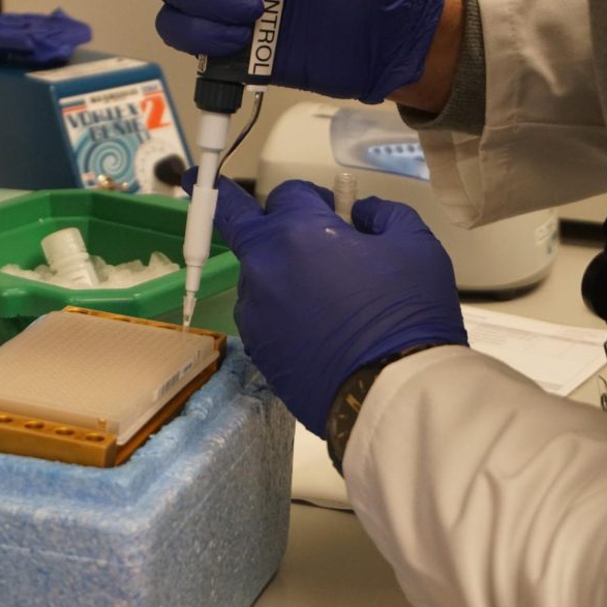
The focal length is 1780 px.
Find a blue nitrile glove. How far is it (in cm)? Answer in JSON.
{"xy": [332, 289], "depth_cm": 94.0}
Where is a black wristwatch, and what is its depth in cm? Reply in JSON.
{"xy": [356, 400], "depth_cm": 91.4}
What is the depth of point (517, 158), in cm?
117.1
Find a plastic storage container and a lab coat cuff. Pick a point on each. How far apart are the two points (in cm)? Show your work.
Plastic storage container: at (14, 237), depth ≈ 122.2 cm
Lab coat cuff: at (387, 399), depth ≈ 88.8 cm
Difference across the image ≈ 24.1 cm
Depth difference = 122.2 - 88.8 = 33.4 cm
Distance = √(difference across the image² + depth difference²) = √(24.1² + 33.4²) = 41.2 cm
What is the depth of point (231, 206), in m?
1.008
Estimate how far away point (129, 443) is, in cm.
88.2
